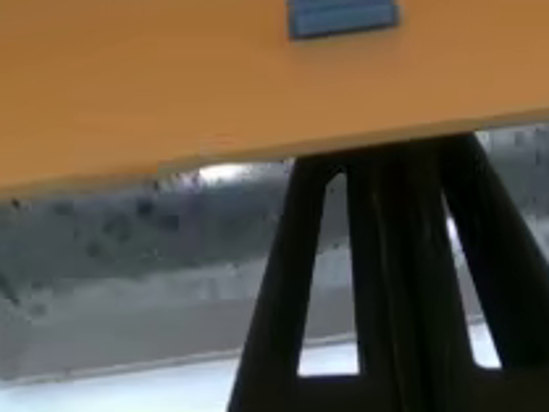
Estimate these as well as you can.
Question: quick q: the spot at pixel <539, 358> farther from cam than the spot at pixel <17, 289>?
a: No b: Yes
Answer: a

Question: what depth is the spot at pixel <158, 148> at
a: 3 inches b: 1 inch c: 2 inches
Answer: a

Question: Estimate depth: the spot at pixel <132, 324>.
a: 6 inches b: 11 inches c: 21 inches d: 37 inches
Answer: a

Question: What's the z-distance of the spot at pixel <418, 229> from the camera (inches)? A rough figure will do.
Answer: 4 inches

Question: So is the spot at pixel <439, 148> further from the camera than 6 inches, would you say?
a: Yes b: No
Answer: b

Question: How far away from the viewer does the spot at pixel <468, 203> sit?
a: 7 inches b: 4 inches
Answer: b

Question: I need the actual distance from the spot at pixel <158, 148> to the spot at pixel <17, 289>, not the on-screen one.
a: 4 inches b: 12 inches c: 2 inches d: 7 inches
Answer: a

